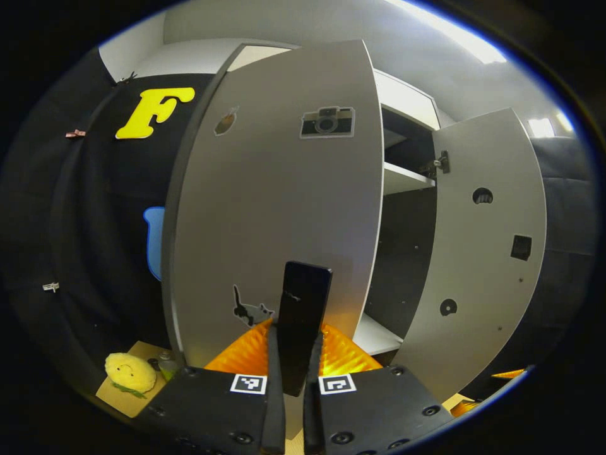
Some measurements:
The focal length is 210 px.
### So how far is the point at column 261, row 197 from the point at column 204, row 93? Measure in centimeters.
I'd say 17 centimeters.

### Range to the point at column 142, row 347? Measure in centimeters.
14 centimeters, roughly.

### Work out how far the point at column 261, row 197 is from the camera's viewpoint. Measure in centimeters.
Roughly 12 centimeters from the viewpoint.

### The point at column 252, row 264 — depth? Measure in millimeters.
124 millimeters or so.

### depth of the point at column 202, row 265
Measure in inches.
About 5 inches from the camera.

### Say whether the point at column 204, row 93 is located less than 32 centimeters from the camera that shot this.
Yes

